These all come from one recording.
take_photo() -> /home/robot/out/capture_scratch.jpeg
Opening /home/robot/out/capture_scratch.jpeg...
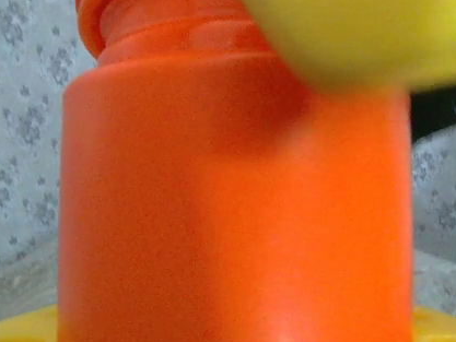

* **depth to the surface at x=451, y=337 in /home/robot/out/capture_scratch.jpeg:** 69 mm
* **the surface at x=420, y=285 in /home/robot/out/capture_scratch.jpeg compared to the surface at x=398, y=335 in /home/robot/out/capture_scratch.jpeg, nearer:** the surface at x=398, y=335 in /home/robot/out/capture_scratch.jpeg
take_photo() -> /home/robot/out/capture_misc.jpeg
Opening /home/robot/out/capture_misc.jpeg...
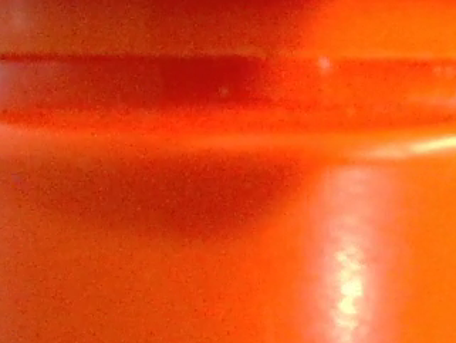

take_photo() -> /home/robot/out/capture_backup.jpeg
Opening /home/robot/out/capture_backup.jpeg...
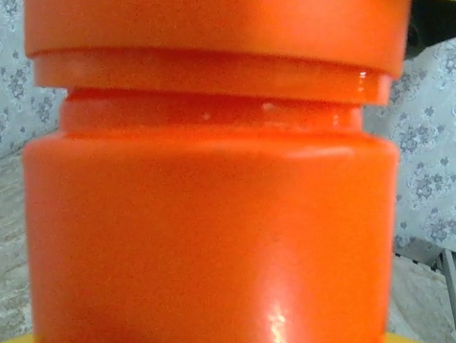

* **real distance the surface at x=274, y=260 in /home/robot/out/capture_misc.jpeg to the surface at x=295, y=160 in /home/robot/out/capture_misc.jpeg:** 8 mm
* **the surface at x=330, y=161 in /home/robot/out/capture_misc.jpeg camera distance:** 42 mm
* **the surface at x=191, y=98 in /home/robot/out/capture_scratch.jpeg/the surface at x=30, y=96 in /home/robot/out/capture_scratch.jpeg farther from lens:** the surface at x=30, y=96 in /home/robot/out/capture_scratch.jpeg
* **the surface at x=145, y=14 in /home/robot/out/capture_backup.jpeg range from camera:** 42 mm
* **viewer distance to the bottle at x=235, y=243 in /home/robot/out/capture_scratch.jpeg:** 47 mm
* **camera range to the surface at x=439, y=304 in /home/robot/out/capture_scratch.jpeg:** 532 mm
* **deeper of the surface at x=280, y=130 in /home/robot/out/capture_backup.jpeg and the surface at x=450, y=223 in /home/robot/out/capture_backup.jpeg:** the surface at x=450, y=223 in /home/robot/out/capture_backup.jpeg
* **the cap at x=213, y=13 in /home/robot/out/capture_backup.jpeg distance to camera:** 42 mm
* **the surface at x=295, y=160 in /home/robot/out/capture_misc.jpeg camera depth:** 42 mm
